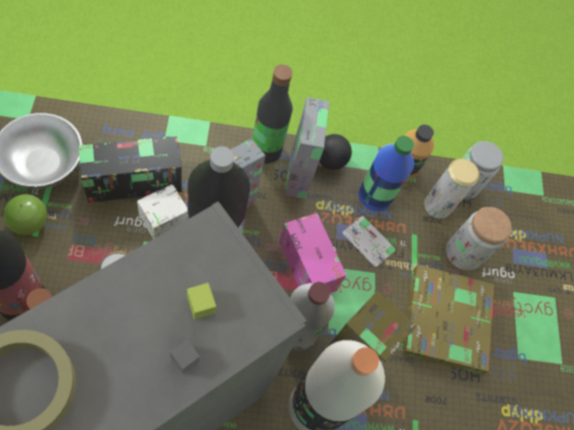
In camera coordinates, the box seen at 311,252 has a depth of 104.6 cm.
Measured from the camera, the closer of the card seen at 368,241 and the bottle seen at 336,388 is the bottle.
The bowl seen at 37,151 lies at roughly 113.7 cm from the camera.
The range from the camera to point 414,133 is 115.0 cm.
